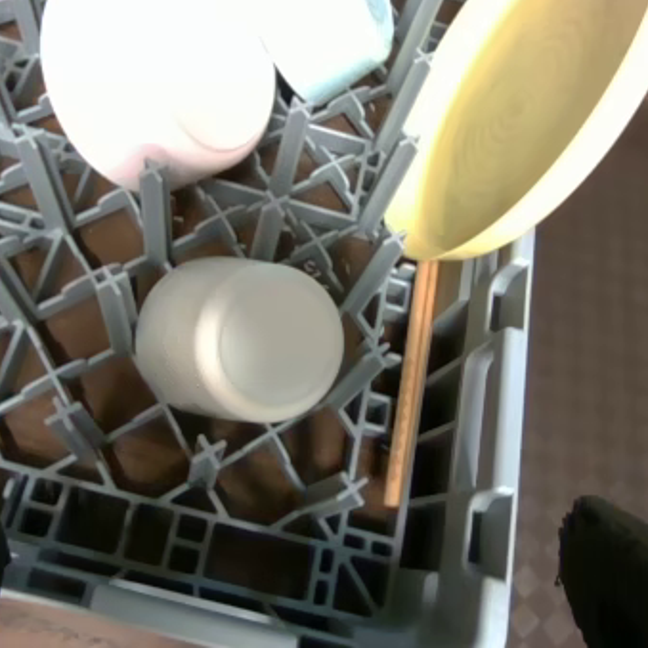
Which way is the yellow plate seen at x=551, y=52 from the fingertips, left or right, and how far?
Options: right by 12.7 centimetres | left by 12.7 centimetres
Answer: right by 12.7 centimetres
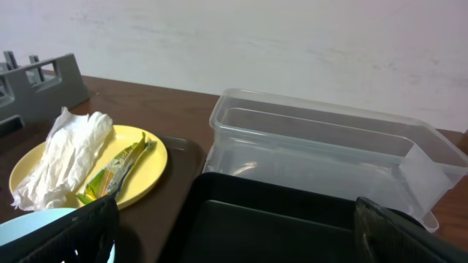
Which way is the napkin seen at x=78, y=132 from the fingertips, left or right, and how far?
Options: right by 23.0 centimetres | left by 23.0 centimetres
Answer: left by 23.0 centimetres
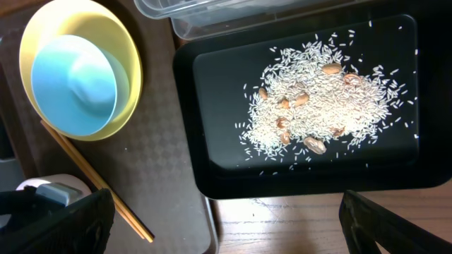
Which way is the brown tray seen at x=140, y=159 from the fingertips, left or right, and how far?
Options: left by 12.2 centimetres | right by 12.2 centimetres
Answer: left by 12.2 centimetres
